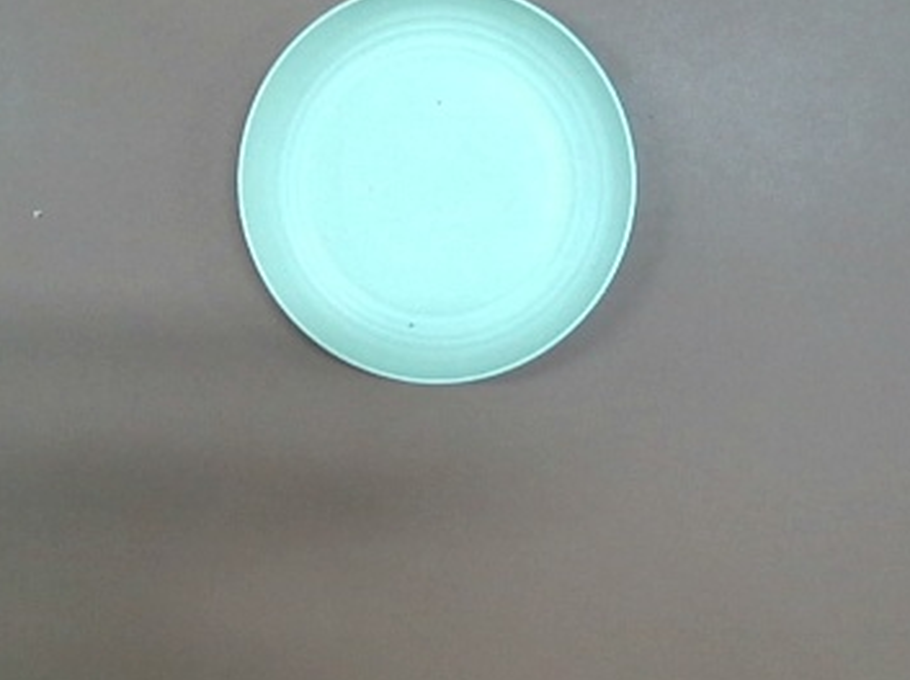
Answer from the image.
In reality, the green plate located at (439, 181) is 22.5 cm wide.
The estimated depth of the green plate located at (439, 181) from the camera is 57.7 cm.
